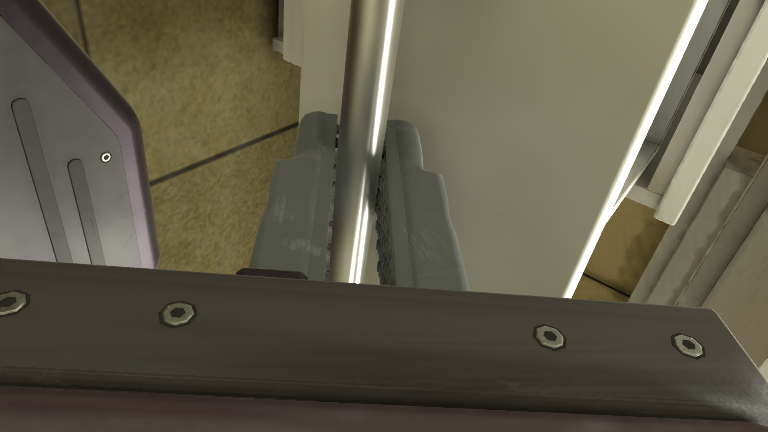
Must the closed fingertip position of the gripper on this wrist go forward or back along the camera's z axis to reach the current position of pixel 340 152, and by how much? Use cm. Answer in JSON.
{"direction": "back", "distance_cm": 2.4}

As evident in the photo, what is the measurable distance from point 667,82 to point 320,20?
108mm

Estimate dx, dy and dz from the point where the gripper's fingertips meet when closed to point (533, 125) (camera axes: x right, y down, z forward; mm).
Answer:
(50, -4, -12)

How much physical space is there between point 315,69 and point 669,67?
11.4 cm

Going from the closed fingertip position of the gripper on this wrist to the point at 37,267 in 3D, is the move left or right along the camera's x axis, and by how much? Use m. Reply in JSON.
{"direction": "left", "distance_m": 0.039}

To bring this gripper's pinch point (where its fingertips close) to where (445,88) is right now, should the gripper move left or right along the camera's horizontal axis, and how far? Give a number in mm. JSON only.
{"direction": "right", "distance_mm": 27}

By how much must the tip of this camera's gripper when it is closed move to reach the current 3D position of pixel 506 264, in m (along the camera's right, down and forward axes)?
(0.048, 0.037, 0.014)

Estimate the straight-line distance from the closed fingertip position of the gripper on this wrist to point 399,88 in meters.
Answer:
0.03

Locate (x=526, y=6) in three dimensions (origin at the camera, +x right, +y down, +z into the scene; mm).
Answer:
(37, -54, 138)

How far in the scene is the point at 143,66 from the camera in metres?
0.65

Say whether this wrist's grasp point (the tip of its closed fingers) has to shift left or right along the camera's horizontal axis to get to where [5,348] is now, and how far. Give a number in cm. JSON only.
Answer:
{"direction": "left", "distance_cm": 3.6}

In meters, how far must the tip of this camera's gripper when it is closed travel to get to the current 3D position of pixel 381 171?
0.02

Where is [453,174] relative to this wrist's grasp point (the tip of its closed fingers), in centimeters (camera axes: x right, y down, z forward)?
(3.1, 0.8, 1.2)

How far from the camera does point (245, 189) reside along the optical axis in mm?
906

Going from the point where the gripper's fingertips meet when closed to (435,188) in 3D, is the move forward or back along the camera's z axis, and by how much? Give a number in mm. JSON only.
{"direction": "back", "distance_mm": 35}

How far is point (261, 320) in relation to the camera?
0.07m

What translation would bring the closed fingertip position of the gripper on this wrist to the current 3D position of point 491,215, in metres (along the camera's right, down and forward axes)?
(0.043, 0.021, 0.009)

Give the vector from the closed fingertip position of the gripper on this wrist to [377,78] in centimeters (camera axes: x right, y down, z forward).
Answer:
(0.7, -1.1, -3.8)

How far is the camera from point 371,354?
0.07 metres

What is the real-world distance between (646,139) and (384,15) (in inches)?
22.72
